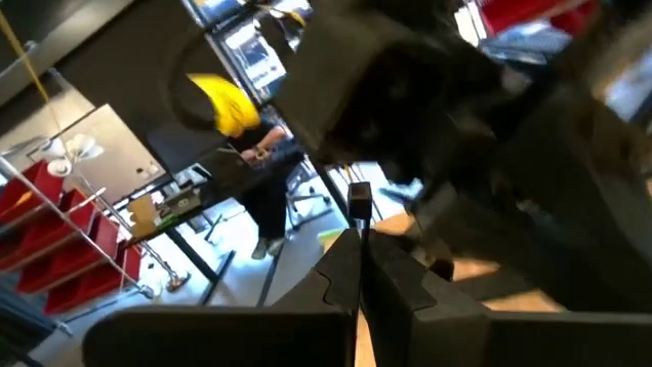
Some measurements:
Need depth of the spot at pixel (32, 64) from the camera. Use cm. roughly 299.6 cm
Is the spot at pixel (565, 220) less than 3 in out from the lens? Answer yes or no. no
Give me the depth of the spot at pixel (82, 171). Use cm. roughly 327.1 cm
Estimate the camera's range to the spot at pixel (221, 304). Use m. roughly 2.520 m
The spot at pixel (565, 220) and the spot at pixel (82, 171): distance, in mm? roughly 4025 mm
